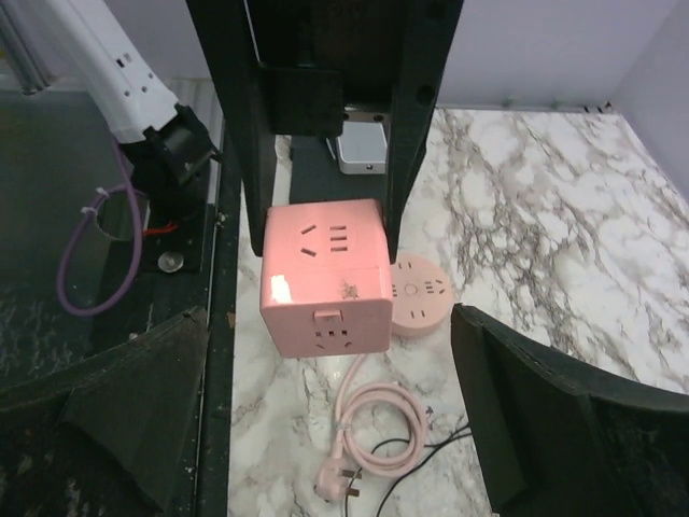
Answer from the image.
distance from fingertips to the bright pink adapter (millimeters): 34
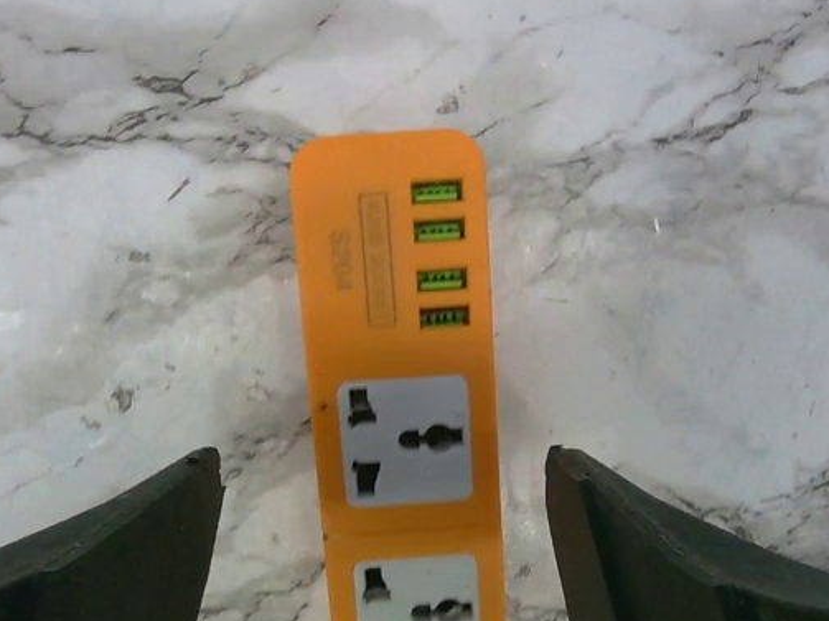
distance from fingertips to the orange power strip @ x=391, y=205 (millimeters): 65
